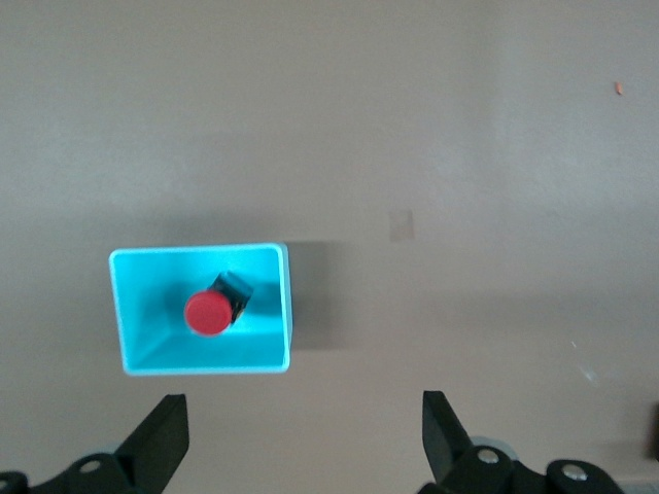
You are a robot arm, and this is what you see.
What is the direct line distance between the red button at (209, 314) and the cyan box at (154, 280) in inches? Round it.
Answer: 4 inches
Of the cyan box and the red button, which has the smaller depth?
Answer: The red button
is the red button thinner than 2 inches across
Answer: Yes
